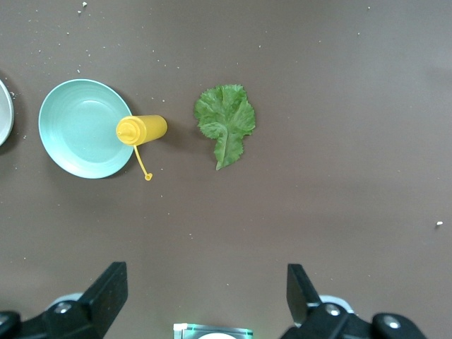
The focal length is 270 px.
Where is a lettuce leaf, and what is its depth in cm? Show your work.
Location: (223, 109)
Edges: (213, 88), (241, 153)
Span in the image = sqrt((241 - 213)^2 + (153 - 88)^2) = 71 px
Actual span ≈ 14.0 cm
Depth = focal length * actual span / span in the image = 270 * 14.0 / 71 = 53.2 cm
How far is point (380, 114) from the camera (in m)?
0.54
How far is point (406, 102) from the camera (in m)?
0.53
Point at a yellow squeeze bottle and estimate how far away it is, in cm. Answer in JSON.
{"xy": [135, 131], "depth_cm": 41.4}
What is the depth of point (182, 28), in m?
0.52
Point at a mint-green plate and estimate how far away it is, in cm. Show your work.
Location: (82, 111)
Edges: (83, 79), (87, 177)
Span in the image = sqrt((87 - 83)^2 + (177 - 79)^2) = 98 px
Actual span ≈ 19.7 cm
Depth = focal length * actual span / span in the image = 270 * 19.7 / 98 = 54.3 cm
